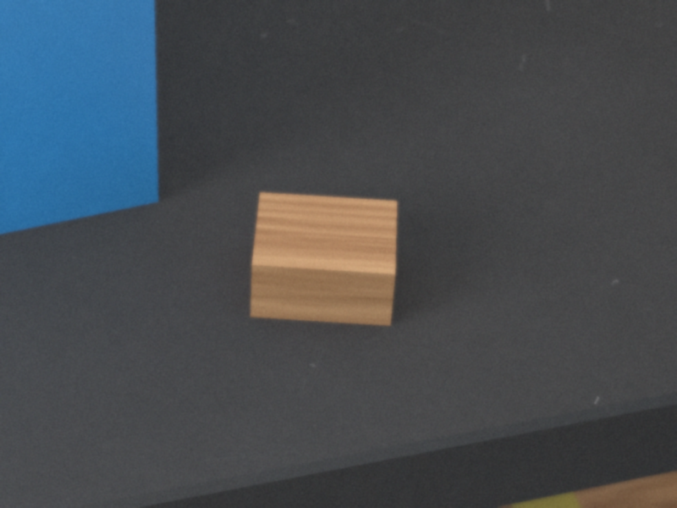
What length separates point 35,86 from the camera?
46.5 cm

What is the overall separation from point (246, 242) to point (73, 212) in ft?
0.152

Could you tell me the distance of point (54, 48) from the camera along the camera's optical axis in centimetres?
46.0

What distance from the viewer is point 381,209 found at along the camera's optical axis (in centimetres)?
47.9

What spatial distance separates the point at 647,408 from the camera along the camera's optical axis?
457mm

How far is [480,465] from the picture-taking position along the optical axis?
1.484 ft

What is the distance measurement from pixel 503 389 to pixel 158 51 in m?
0.165

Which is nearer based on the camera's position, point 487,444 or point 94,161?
point 487,444

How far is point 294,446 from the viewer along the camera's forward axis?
1.443 ft

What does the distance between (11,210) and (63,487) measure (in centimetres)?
9.1

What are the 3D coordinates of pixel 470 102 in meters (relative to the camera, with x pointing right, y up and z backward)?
(0.038, 0.044, -0.545)

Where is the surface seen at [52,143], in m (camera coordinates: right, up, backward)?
(-0.073, 0.028, -0.478)

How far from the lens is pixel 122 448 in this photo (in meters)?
0.437

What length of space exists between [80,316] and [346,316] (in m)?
0.066

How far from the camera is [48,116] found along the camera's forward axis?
0.472 metres

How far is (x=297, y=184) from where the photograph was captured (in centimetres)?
51.3

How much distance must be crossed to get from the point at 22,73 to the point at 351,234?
90 mm

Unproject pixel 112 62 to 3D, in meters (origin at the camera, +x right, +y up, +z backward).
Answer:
(-0.056, 0.048, -0.469)

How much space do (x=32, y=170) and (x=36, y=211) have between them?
0.014m

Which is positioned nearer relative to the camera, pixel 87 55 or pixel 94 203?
pixel 87 55
